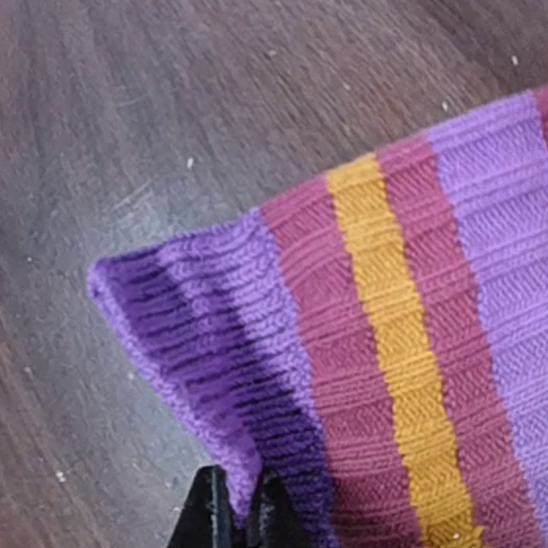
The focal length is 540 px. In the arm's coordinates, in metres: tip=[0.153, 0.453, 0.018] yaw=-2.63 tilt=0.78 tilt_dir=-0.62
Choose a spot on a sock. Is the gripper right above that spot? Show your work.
Sock: at (463, 333)
Spot straight below the gripper: (250, 482)
Error right in the image ≈ 0.042 m
Error up in the image ≈ 0.028 m
Image right, in the arm's axes = (cos(yaw), sin(yaw)) = (cos(-2.63), sin(-2.63)) = (-0.872, -0.490)
Image up, in the arm's axes = (-sin(yaw), cos(yaw)) = (0.490, -0.872)
Move = error right × image right + error up × image up = 0.042 × (-0.872, -0.490) + 0.028 × (0.490, -0.872) = (-0.023, -0.045) m
Goal = tip + move = (0.153, 0.453) + (-0.023, -0.045) = (0.130, 0.408) m
Length of the move = √((-0.023)² + (-0.045)²) = 0.051 m
Lined up (within 0.02 m)? 0.051 ≥ 0.02, so no
